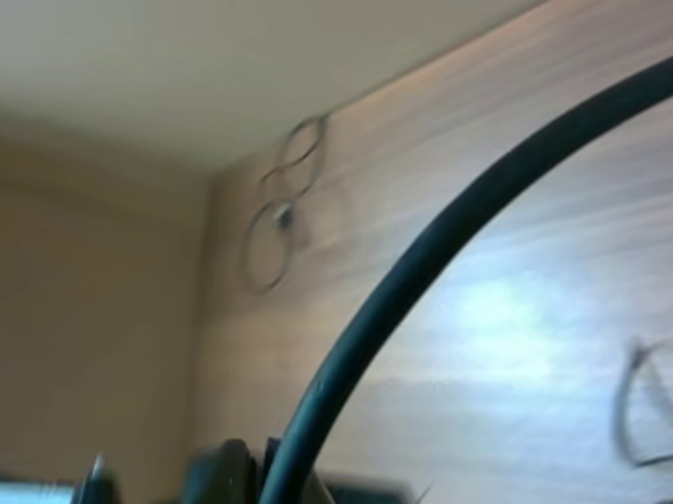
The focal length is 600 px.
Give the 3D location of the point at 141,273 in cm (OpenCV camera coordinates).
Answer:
(-33.9, 3.7, 101.2)

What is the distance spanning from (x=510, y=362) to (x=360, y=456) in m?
0.224

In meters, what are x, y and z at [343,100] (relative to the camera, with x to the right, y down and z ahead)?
(0.008, -0.213, 0.852)

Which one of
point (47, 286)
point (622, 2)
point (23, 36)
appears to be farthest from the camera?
point (47, 286)

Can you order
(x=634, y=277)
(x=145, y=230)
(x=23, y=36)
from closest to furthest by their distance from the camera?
(x=634, y=277), (x=23, y=36), (x=145, y=230)

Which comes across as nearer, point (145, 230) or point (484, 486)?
point (484, 486)

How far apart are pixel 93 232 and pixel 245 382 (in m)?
0.357

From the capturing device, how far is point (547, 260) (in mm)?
581

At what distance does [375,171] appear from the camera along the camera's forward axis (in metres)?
0.785

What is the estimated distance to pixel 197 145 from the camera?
0.994 m

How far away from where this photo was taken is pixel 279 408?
838mm

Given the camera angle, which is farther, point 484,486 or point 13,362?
point 13,362

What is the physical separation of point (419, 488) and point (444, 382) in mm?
112

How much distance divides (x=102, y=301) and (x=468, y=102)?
0.646m

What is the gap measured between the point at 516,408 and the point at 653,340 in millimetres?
134

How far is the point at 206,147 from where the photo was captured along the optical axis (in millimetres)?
1002

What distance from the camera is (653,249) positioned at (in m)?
0.514

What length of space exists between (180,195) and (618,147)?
0.749 metres

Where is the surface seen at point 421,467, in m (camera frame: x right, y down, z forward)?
(0.086, 0.224, 0.639)

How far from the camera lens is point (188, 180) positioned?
1093 mm

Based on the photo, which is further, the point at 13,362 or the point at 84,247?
the point at 84,247

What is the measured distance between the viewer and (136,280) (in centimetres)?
100.3

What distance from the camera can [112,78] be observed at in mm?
789
